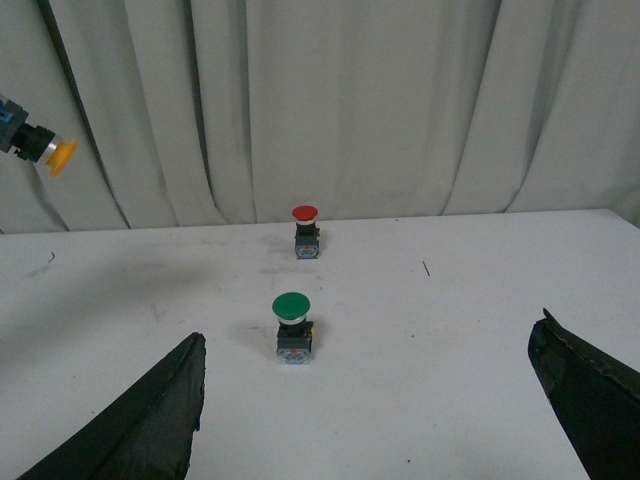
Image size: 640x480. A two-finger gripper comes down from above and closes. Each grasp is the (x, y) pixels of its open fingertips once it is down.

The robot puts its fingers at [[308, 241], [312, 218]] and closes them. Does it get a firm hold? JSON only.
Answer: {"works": true}

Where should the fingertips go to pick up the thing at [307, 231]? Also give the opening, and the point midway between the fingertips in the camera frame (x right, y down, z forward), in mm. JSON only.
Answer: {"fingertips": [[286, 230], [325, 228]], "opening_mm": 58, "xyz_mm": [-22, -23, 597]}

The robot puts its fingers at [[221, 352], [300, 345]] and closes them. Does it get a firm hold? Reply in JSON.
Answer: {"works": false, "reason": "slips"}

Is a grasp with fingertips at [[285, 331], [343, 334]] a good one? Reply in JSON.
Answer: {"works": false, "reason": "finger_hits_object"}

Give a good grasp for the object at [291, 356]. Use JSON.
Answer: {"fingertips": [[265, 325], [321, 327]]}

